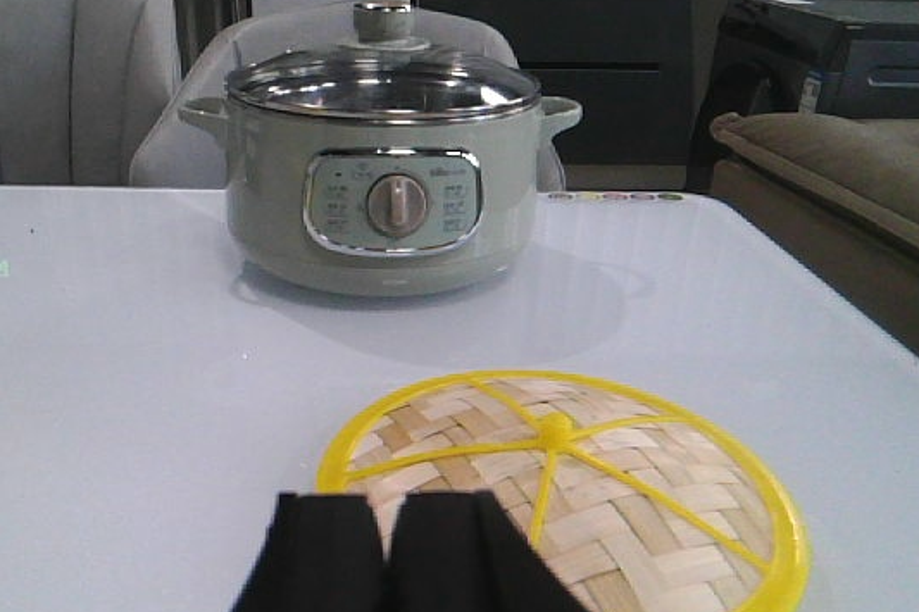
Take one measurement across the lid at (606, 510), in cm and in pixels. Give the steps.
Real size: about 21.4 cm
Opposite edges: (383, 400), (797, 604)
Size in pixels = sqrt((797 - 383)^2 + (604 - 400)^2) = 462 px
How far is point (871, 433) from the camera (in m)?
0.481
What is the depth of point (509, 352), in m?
0.558
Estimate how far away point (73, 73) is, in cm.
144.8
